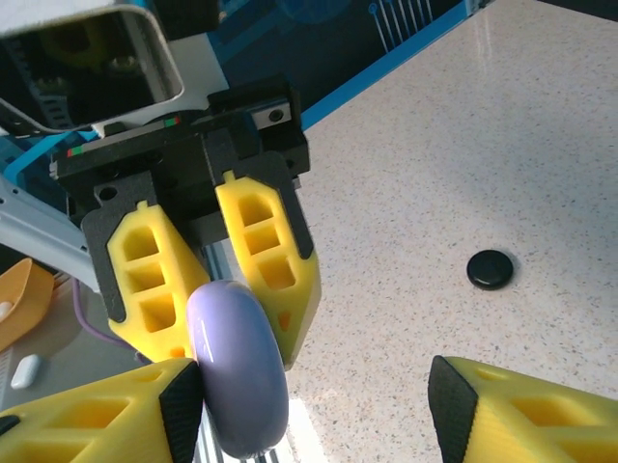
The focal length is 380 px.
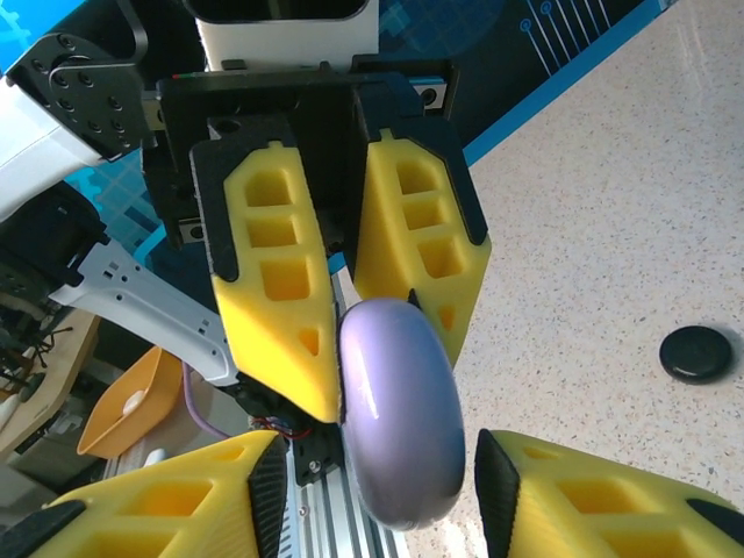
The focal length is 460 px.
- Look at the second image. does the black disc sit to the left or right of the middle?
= right
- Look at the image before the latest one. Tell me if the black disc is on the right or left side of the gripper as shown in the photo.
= right
